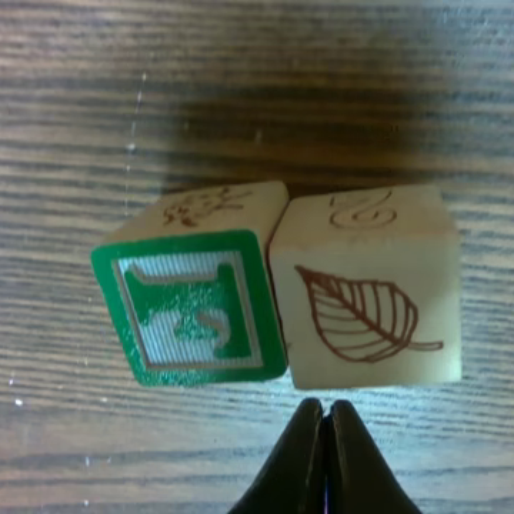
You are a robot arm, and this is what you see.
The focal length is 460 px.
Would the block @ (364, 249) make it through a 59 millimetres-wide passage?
Yep
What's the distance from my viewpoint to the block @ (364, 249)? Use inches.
Around 2.9 inches
